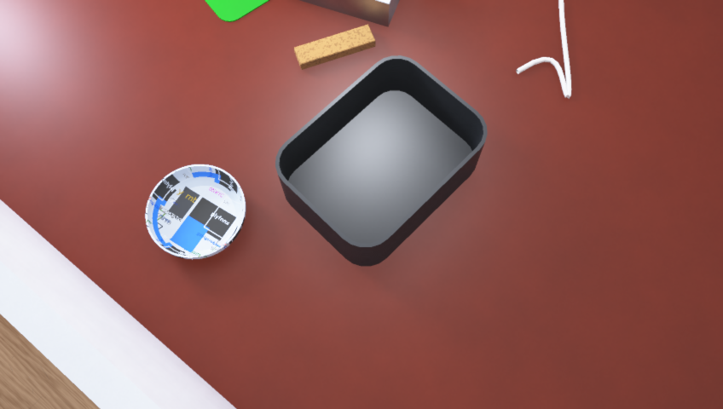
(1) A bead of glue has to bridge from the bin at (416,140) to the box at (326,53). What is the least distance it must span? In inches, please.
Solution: approx. 2.4 inches
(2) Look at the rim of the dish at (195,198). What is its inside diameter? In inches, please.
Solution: approx. 4.0 inches
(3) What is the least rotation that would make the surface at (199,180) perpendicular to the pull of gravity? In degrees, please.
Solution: approx. 45°
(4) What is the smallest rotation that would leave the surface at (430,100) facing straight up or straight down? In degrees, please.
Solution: approx. 90°
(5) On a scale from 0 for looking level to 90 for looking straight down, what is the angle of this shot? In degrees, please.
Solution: approx. 69°
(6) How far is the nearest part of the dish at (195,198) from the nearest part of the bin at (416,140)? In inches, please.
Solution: approx. 1.6 inches
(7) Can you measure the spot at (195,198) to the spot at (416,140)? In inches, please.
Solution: approx. 10.2 inches
